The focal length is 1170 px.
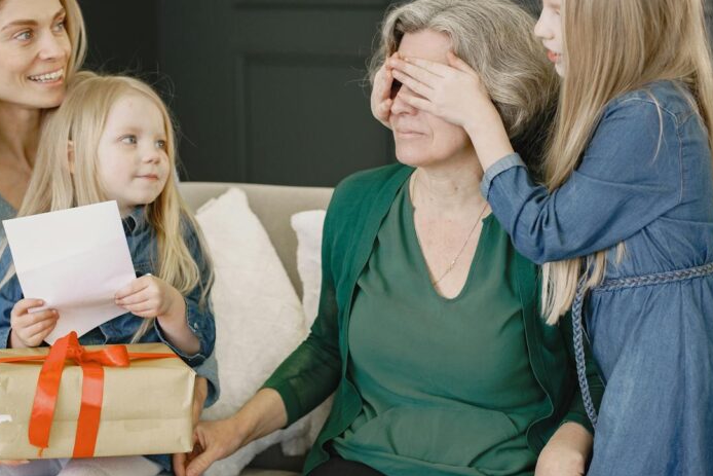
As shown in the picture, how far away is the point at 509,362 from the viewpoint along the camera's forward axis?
1.71 m

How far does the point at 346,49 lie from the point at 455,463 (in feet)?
9.74

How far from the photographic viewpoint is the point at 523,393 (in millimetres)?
1736

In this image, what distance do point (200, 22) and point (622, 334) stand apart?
11.2ft

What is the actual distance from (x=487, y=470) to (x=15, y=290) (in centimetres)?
77

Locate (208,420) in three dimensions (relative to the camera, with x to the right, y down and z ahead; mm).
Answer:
(-242, 298, 1898)

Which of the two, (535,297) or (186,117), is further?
(186,117)

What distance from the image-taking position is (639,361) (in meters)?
1.52

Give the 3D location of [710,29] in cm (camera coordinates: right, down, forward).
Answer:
(107, -63, 360)

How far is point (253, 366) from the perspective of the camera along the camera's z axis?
81.9 inches

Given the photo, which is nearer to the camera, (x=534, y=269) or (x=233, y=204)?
(x=534, y=269)

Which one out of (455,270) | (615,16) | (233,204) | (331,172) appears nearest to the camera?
(615,16)

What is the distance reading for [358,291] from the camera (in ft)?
6.01

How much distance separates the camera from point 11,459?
60.6 inches

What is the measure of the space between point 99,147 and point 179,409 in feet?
1.59

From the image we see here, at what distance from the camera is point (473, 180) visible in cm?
179

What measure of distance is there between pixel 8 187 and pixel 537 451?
3.21 ft

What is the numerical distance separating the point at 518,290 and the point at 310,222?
20.3 inches

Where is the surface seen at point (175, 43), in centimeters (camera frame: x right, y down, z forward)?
(-74, -79, 473)

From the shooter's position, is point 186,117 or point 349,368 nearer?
point 349,368

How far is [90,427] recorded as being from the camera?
1.53m

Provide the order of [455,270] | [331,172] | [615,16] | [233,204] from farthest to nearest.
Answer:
1. [331,172]
2. [233,204]
3. [455,270]
4. [615,16]

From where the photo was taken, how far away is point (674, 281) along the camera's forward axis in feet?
5.00
